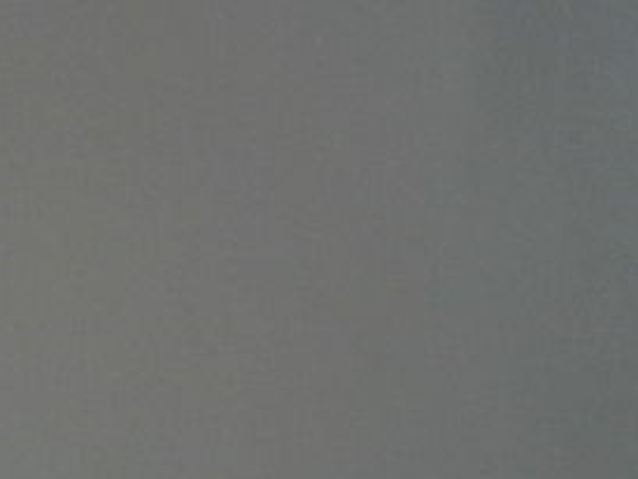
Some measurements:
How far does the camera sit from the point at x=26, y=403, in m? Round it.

The camera is 0.27 meters from the point at x=26, y=403.

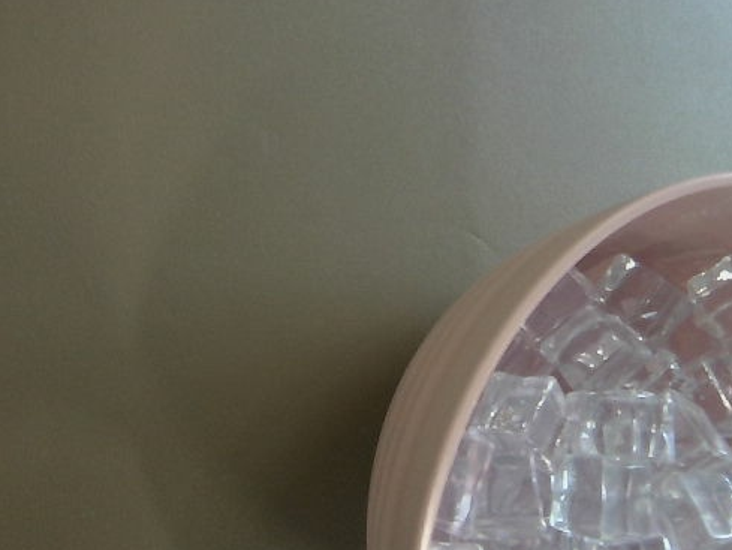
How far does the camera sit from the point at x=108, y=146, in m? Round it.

The camera is 0.21 meters from the point at x=108, y=146.

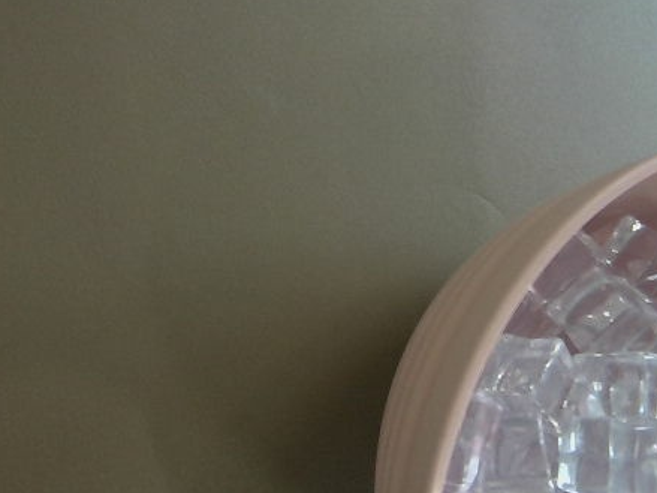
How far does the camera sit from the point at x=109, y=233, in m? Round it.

The camera is 0.22 meters from the point at x=109, y=233.

